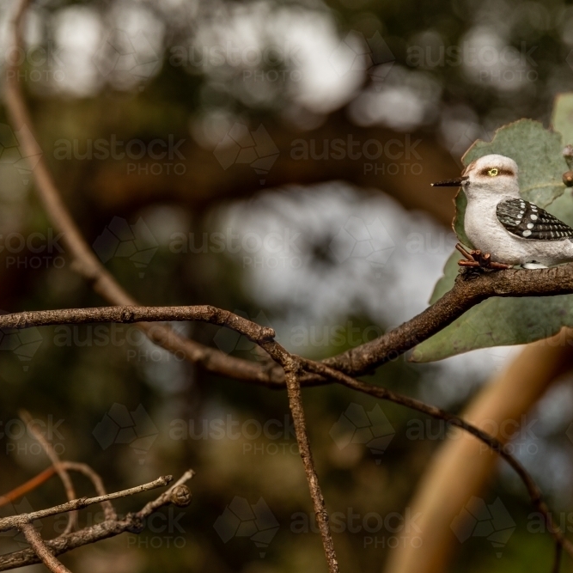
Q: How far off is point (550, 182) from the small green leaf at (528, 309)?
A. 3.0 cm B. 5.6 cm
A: B. 5.6 cm
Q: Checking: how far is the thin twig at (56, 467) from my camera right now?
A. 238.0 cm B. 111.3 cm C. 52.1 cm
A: C. 52.1 cm
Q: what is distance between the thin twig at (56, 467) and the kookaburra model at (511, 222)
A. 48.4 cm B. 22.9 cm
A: B. 22.9 cm
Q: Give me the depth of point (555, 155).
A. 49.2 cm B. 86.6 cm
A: A. 49.2 cm
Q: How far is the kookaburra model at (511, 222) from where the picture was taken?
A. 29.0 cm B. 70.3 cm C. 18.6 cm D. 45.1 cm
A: D. 45.1 cm
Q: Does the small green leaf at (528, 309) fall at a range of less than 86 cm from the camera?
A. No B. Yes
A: B. Yes
